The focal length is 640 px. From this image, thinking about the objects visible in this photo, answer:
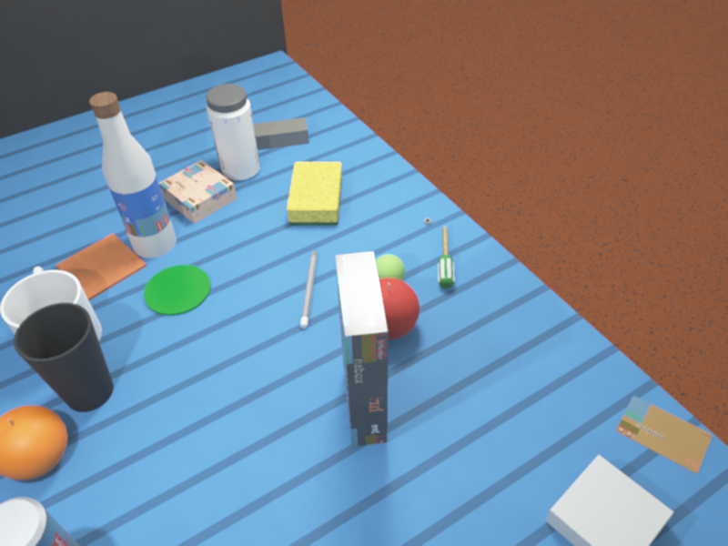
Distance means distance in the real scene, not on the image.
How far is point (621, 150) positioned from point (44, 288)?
88.98 inches

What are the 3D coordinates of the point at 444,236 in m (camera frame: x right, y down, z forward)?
(0.111, -0.051, 0.886)

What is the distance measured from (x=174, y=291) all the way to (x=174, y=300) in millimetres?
16

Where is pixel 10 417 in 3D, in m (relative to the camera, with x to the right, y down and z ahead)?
(-0.354, 0.144, 0.644)

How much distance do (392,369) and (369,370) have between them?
6.71 inches

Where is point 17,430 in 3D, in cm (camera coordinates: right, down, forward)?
(-34.1, 15.5, 63.2)

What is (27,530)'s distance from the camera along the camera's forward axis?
1.634ft

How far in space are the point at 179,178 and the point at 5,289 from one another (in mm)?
280

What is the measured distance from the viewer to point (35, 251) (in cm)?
90.2

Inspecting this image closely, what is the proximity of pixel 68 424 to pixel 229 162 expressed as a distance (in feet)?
1.44

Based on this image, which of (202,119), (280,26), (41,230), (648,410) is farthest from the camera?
(280,26)

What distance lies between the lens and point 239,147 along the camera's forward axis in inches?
37.43

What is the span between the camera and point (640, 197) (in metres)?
2.31

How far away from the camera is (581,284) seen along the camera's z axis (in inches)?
79.82

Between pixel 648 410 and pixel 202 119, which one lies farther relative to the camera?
pixel 202 119

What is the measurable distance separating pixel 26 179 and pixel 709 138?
2460mm

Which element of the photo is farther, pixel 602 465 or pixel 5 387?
pixel 5 387

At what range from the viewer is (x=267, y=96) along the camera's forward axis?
1.16m

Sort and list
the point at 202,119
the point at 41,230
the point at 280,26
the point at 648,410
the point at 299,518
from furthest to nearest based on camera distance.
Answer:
the point at 280,26
the point at 202,119
the point at 41,230
the point at 648,410
the point at 299,518

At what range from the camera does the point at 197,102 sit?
3.794 feet

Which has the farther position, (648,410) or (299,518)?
(648,410)

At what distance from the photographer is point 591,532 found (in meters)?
0.59

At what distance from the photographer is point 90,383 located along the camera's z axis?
69.0 cm
